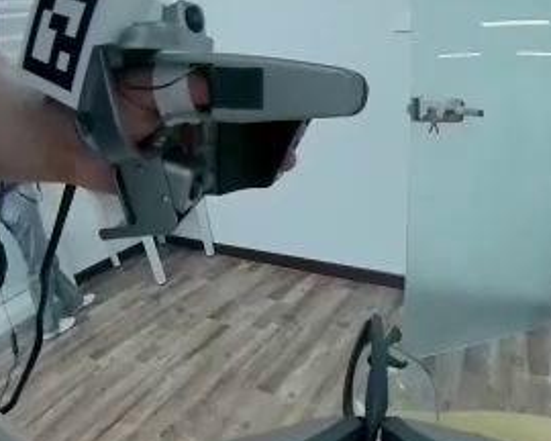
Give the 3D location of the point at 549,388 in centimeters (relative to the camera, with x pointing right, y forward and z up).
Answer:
(107.6, 79.3, -67.5)

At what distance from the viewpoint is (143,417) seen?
1179 millimetres

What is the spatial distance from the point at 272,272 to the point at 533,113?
1770 mm

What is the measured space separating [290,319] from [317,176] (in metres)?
0.829

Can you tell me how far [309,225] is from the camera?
1950mm

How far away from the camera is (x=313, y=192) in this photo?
186.1 cm

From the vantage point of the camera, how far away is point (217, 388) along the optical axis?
1266 millimetres

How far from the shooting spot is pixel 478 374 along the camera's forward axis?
0.985 metres

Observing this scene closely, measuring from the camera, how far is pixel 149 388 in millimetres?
1329

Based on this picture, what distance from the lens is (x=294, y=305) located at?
68.03 inches

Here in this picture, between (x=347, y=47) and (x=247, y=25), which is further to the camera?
(x=247, y=25)

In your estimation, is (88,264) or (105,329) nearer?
(105,329)

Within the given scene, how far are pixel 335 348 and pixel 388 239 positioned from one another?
0.685 meters

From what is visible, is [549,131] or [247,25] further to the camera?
[247,25]

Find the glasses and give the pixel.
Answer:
(372, 362)

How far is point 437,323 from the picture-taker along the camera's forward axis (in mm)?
1138

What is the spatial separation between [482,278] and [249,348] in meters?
1.141

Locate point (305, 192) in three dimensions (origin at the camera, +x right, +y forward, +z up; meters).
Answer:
(0.175, 1.899, 0.169)
